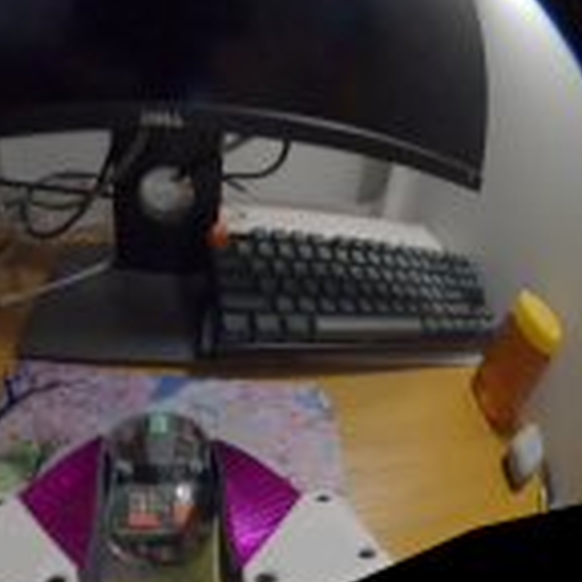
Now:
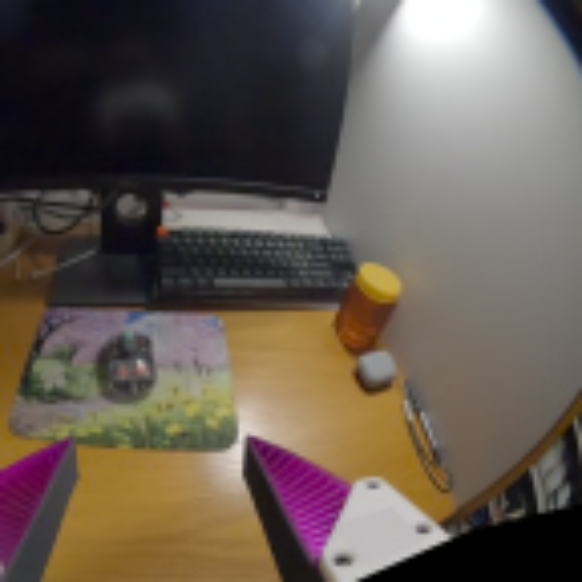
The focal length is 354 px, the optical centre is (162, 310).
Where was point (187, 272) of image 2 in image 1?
[271, 306]
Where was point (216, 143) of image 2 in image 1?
[330, 55]
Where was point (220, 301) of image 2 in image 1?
[323, 357]
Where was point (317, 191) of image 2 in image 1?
[470, 170]
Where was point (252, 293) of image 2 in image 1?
[376, 343]
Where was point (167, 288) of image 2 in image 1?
[233, 335]
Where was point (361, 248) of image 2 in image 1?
[493, 271]
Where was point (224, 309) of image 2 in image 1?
[326, 371]
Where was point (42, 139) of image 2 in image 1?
out of view
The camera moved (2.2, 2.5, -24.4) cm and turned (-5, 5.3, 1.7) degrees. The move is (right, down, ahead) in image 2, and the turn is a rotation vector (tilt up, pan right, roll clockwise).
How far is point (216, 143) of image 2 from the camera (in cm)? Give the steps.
Match in image 1: (330, 55)
Lens distortion: too large to triangulate
Depth by eye ~ 40.0 cm
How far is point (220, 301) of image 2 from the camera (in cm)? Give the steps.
Match in image 1: (323, 357)
Lens distortion: too large to triangulate
Depth by eye ~ 52.9 cm
